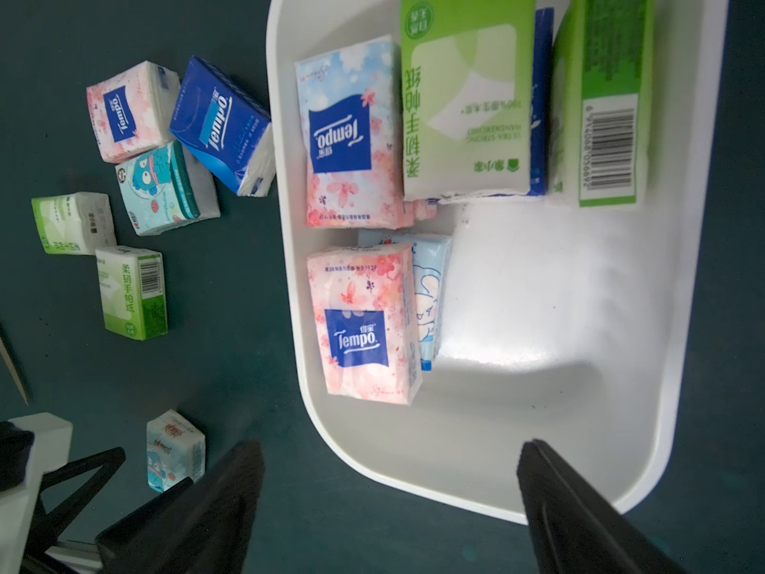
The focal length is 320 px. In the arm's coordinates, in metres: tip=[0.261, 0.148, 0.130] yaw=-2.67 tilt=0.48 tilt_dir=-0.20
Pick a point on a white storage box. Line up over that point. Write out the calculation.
White storage box: pixel (535, 298)
Spot straight below the gripper: (460, 336)
Offset right in the picture: about 0.042 m
Offset up in the picture: about 0.027 m
Picture right, in the arm's axes = (cos(yaw), sin(yaw)) = (cos(-2.67), sin(-2.67)) = (-0.891, -0.454)
Picture up, in the arm's axes = (-sin(yaw), cos(yaw)) = (0.454, -0.891)
Move = offset right * picture right + offset up * picture up = 0.042 * (-0.891, -0.454) + 0.027 * (0.454, -0.891) = (-0.025, -0.043) m
New position = tip + move = (0.261, 0.148) + (-0.025, -0.043) = (0.236, 0.105) m
Distance to move = sqrt((-0.025)^2 + (-0.043)^2) = 0.050 m
Lined up to begin with (within 0.02 m)? 0.050 >= 0.02, so no
